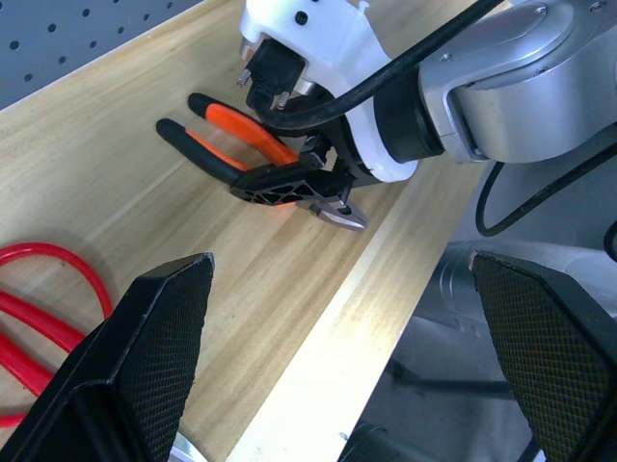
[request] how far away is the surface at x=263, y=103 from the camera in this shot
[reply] I'd estimate 6.4in.
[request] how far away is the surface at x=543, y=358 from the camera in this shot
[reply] I'd estimate 2.9in.
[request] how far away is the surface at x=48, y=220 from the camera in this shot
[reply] I'd estimate 8.6in.
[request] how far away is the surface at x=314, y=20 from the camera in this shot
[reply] I'd estimate 6.0in.
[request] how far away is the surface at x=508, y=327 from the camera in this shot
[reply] I'd estimate 3.4in.
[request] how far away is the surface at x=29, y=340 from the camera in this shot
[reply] I'd estimate 7.6in.
